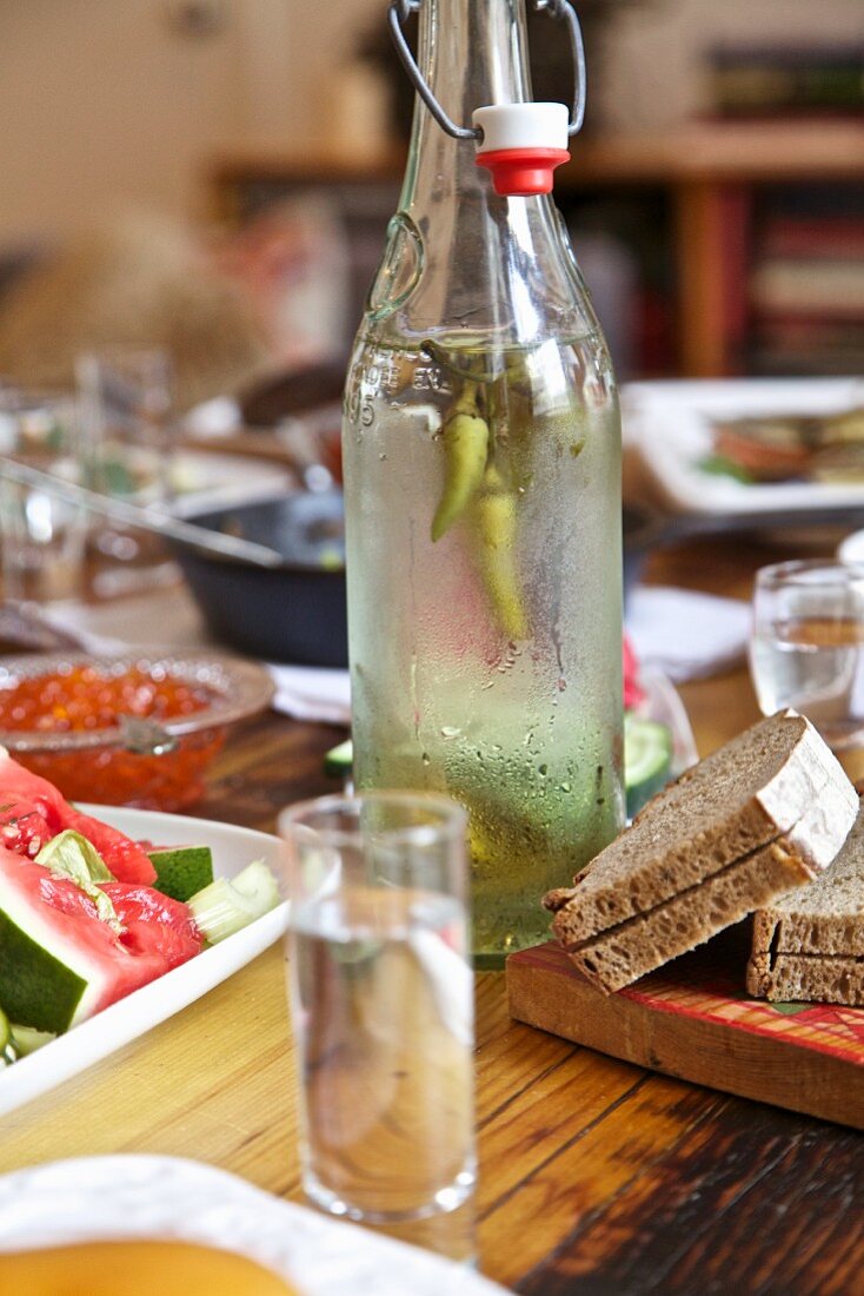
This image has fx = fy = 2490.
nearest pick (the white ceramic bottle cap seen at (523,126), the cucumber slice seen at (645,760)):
The white ceramic bottle cap
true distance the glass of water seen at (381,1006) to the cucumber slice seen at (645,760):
30 centimeters
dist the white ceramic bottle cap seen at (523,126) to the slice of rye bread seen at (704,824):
21 centimeters
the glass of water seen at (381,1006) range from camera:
60 centimeters
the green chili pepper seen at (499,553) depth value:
74 centimeters
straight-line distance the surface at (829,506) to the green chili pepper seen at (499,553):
61 centimeters
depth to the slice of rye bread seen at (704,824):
68 centimeters
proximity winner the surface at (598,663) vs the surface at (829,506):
The surface at (598,663)
